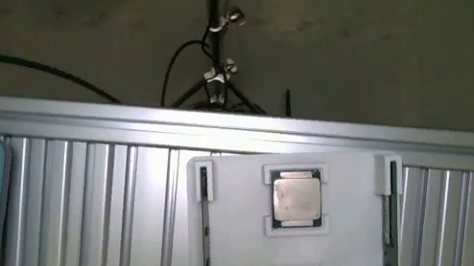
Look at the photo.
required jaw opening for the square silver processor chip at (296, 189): 43 millimeters.
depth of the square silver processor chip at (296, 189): 337 millimeters.
